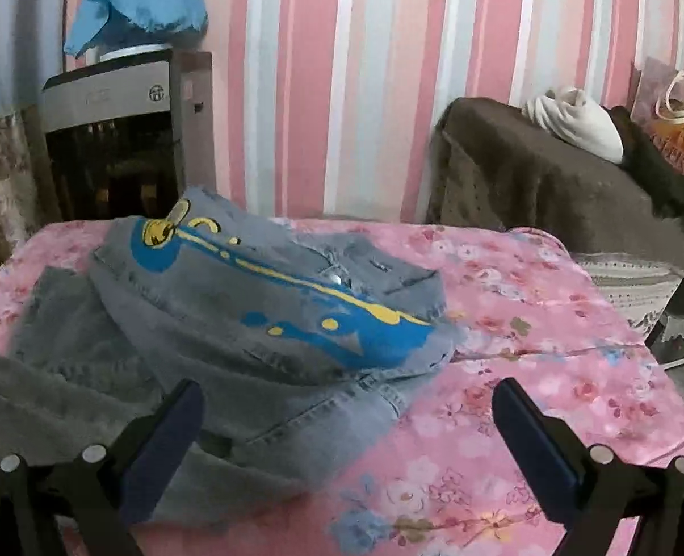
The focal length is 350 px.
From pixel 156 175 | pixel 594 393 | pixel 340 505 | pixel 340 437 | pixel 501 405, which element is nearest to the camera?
pixel 501 405

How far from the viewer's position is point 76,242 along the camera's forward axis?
0.468m

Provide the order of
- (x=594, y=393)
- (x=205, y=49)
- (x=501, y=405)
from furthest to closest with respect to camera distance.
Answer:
1. (x=205, y=49)
2. (x=594, y=393)
3. (x=501, y=405)

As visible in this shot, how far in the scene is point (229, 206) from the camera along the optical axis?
44.3cm

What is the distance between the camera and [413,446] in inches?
9.82

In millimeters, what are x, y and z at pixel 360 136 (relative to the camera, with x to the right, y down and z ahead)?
(52, -400, 932)

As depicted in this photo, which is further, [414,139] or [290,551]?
[414,139]

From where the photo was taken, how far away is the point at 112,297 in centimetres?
31.1

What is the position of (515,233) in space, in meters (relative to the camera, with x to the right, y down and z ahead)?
(0.318, -0.082, 0.583)

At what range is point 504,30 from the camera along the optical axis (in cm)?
73.8

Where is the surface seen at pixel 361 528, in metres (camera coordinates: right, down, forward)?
(0.013, 0.168, 0.191)

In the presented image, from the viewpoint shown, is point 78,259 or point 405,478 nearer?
point 405,478

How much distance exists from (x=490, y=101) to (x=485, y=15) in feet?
0.879

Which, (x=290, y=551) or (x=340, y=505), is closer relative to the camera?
(x=290, y=551)

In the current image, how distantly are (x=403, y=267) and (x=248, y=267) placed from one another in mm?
209

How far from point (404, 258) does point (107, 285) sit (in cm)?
38.7

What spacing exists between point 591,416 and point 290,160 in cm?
93.6

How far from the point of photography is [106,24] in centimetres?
50.4

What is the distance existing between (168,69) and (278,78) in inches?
14.65

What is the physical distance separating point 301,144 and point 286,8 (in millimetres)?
401

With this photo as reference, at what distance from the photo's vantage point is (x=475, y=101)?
0.806 m

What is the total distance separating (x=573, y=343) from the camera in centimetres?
34.6

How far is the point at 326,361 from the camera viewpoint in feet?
0.792
